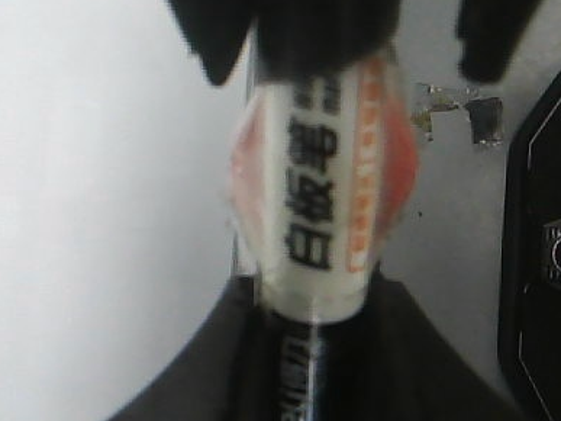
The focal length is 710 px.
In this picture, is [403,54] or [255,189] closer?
[255,189]

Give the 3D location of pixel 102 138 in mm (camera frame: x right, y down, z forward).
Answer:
(-81, -33, 327)

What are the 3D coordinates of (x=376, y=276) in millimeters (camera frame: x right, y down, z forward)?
(16, 11, 117)

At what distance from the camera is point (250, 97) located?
39.0 cm

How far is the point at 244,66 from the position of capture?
388 mm

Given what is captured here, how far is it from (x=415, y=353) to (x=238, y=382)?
24 mm

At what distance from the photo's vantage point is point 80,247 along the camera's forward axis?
0.322 m

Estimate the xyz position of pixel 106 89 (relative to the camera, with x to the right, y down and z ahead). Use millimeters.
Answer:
(-79, -55, 328)

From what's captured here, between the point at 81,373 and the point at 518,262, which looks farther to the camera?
the point at 518,262

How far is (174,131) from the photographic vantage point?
35.7 centimetres

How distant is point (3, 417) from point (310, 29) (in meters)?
0.263

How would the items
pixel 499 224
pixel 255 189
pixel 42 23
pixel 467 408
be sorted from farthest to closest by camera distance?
pixel 499 224
pixel 42 23
pixel 255 189
pixel 467 408

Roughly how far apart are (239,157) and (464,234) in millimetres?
966

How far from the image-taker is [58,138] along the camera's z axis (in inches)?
12.29

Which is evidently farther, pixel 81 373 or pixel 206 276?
pixel 206 276

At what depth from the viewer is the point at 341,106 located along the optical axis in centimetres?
9.3

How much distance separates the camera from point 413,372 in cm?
9.2

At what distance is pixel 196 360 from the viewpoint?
3.81 inches

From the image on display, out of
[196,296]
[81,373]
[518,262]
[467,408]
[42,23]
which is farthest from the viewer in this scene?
[518,262]

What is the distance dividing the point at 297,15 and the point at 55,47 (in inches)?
9.69

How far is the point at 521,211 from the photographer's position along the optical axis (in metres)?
0.929

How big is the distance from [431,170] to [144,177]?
30.08 inches
